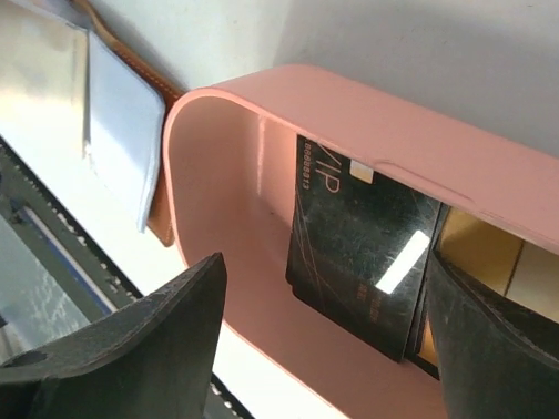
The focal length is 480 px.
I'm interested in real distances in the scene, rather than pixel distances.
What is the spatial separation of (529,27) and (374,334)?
0.117m

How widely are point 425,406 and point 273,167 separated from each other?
10.6 cm

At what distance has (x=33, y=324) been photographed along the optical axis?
0.695m

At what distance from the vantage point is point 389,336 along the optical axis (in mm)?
173

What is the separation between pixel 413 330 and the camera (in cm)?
16.5

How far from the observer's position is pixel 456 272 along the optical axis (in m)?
0.121

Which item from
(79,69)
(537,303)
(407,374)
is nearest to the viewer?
(537,303)

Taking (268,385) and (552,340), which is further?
(268,385)

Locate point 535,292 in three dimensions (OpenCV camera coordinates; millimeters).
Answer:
(71, 23, 127)

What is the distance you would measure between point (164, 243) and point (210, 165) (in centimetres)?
11.8

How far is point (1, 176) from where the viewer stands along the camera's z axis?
0.482m

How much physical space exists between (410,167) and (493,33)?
0.144 feet

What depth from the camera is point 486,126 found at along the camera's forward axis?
128 mm

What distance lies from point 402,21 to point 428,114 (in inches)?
1.10

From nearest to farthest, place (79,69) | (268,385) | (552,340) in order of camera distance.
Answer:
(552,340) → (79,69) → (268,385)

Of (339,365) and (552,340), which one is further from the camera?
(339,365)

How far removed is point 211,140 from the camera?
0.573ft

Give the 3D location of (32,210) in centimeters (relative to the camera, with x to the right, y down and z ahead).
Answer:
(-22.6, 0.1, 46.6)

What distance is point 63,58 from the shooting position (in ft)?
0.835

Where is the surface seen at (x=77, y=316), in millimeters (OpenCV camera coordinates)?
(-206, 110, 513)

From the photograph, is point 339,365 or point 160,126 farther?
point 160,126

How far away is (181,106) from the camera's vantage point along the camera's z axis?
0.490 ft

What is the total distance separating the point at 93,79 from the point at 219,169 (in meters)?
0.112
